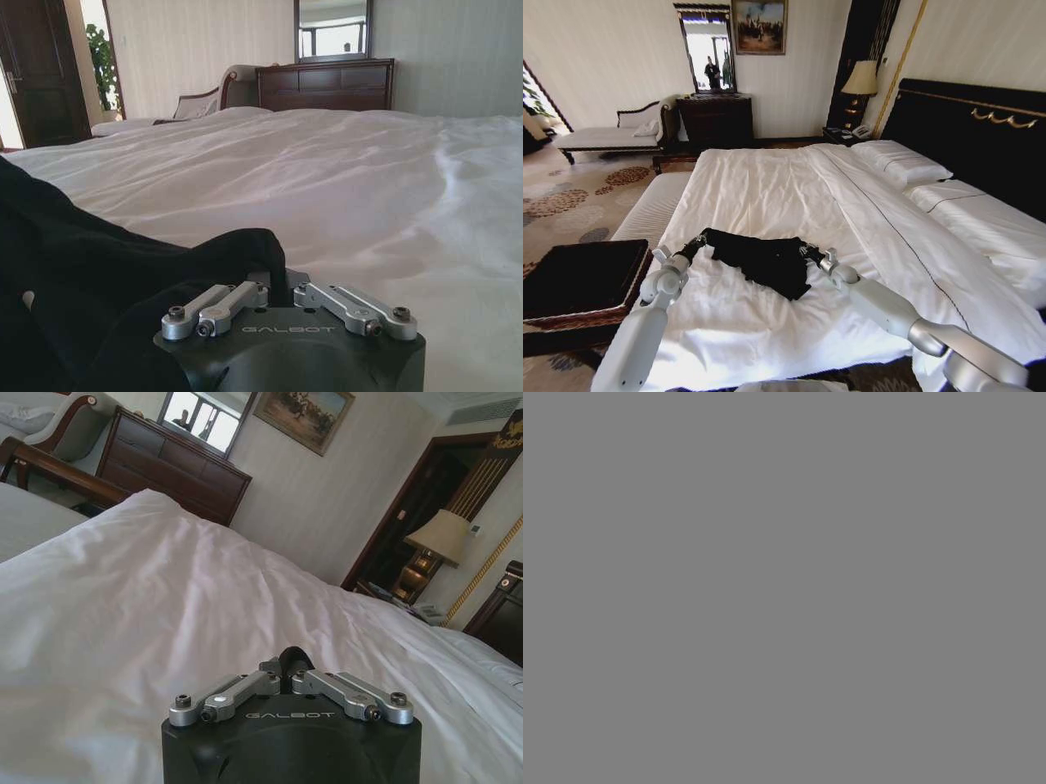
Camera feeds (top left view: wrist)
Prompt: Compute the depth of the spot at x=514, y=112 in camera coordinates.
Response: 2661 millimetres or so.

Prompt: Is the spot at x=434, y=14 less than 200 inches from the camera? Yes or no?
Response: yes

